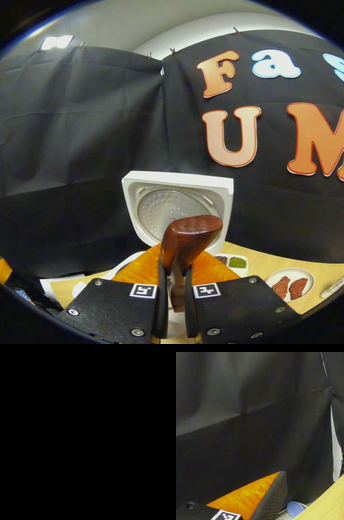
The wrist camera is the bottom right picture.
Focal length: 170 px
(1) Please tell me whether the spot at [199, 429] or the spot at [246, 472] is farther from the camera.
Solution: the spot at [246, 472]
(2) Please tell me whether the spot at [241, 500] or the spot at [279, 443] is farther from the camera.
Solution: the spot at [279, 443]
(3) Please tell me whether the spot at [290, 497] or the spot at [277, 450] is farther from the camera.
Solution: the spot at [290, 497]
